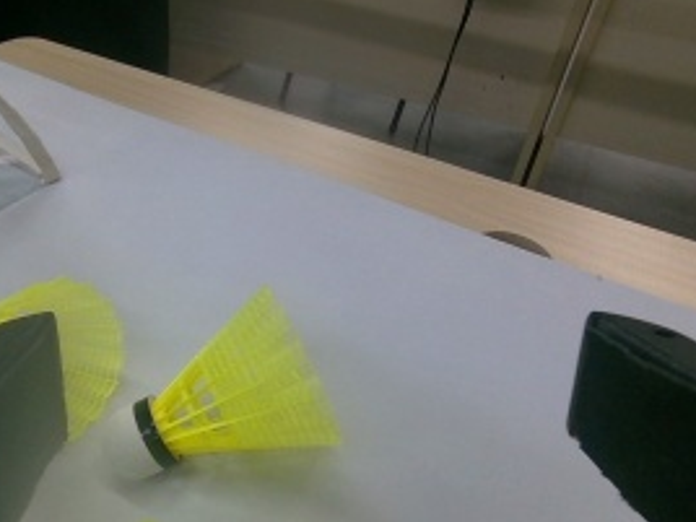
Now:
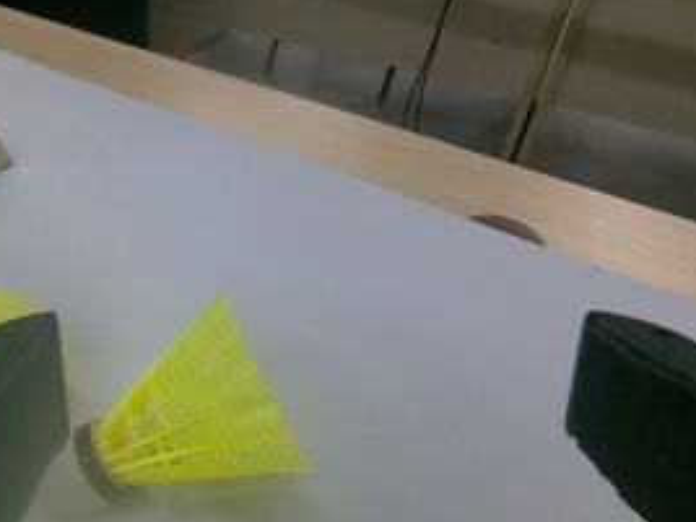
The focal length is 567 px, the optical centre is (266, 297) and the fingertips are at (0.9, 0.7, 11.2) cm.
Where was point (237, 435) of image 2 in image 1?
[280, 405]
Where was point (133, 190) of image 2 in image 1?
[172, 203]
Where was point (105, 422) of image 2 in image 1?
[160, 396]
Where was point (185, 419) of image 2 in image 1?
[233, 392]
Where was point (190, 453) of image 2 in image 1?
[238, 422]
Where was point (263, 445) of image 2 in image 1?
[303, 415]
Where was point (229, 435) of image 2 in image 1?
[273, 405]
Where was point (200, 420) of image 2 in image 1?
[246, 393]
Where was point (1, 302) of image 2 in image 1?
[70, 291]
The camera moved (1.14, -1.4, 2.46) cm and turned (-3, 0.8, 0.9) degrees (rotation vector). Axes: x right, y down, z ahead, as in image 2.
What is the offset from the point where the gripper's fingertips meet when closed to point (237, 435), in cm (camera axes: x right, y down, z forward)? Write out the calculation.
In image 1: (280, 405)
Lens distortion: small
With the camera's turn undone = (280, 405) rotated by (3, -0.8, -0.9) degrees = (273, 374)
Shift in y = 374 - 435 = -61 px
Pixels from centre = 374 - 297 = 77 px
Depth = (focal length × move down - pixels from centre × move ahead) / shift = (567 × (-1.4) - 77 × 2.46) / (-61) = (-793.8 - 189.42) / (-61) = -983.22 / (-61) = 16.1 cm
Right of the camera = (x - centre x) × depth / focal length = (237 - 266) × 16.1 / 567 = -0.8 cm
Down from the camera = (y - centre y) × depth / focal length = (435 - 297) × 16.1 / 567 = 3.9 cm
Offset = (right, down, depth) - fingertips = (-0.8, 3.9, 16.1) - (0.9, 0.7, 11.2) = (-1.7, 3.2, 4.9) cm
Would closing now pinch that exact spot? no
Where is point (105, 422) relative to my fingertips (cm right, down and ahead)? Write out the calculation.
In image 1: (160, 396)
Lens distortion: small
With the camera's turn undone = (160, 396) rotated by (3, -0.8, -0.9) degrees = (154, 368)
Shift in y = 368 - 422 = -54 px
Pixels from centre = 368 - 297 = 71 px
Depth = (focal length × move down - pixels from centre × move ahead) / shift = (567 × (-1.4) - 71 × 2.46) / (-54) = (-793.8 - 174.66) / (-54) = -968.46 / (-54) = 17.9 cm
Right of the camera = (x - centre x) × depth / focal length = (105 - 266) × 17.9 / 567 = -5.1 cm
Down from the camera = (y - centre y) × depth / focal length = (422 - 297) × 17.9 / 567 = 3.9 cm
Offset = (right, down, depth) - fingertips = (-5.1, 3.9, 17.9) - (0.9, 0.7, 11.2) = (-6.0, 3.2, 6.7) cm
Would closing now pinch that exact spot? no
